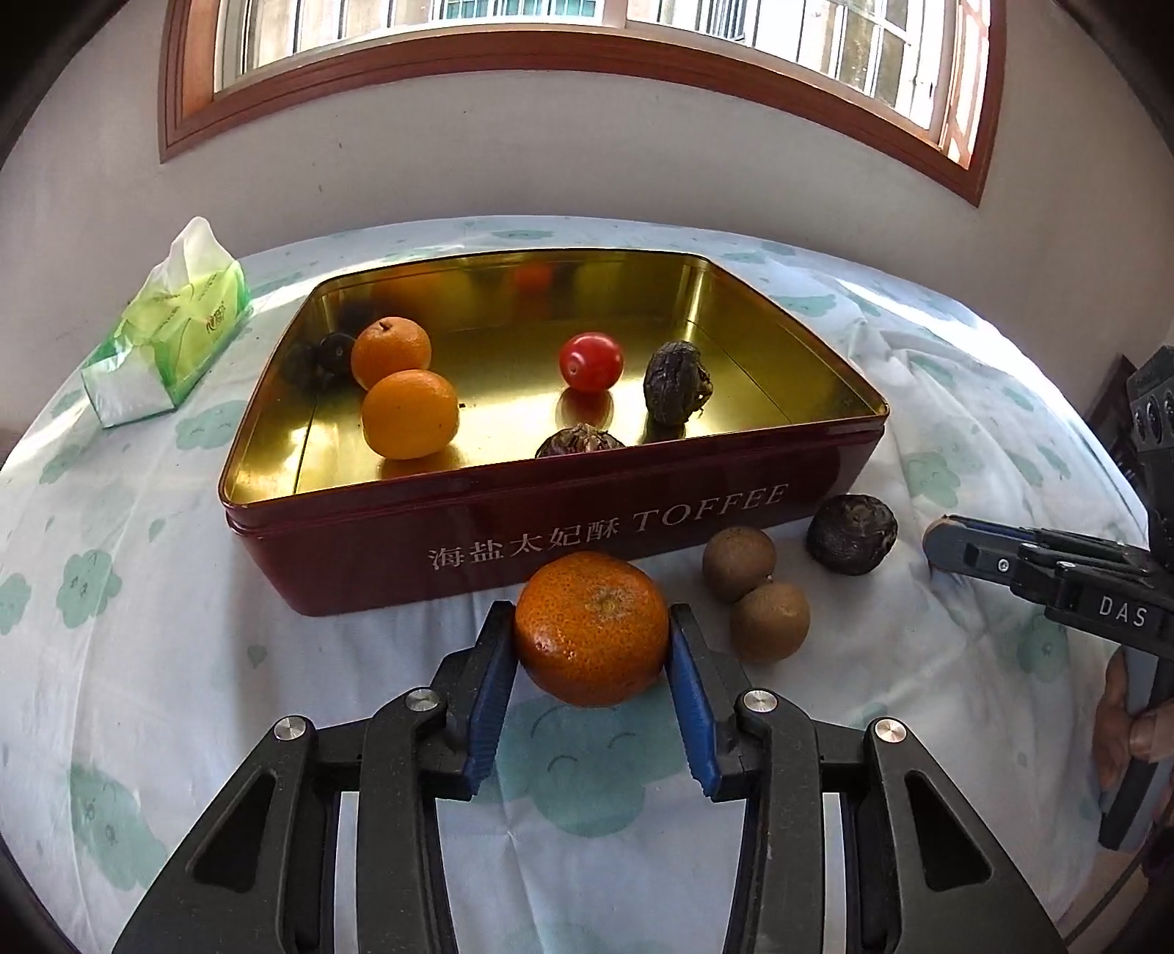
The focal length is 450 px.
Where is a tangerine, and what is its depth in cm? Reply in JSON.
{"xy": [591, 646], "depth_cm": 10.0}
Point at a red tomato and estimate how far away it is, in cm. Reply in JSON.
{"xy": [591, 362], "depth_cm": 19.9}
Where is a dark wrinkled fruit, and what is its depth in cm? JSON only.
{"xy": [852, 543], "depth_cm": 14.2}
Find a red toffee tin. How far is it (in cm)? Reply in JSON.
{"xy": [557, 529], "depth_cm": 12.7}
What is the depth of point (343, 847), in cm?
7.8
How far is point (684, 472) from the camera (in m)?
0.126
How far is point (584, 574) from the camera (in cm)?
11.1
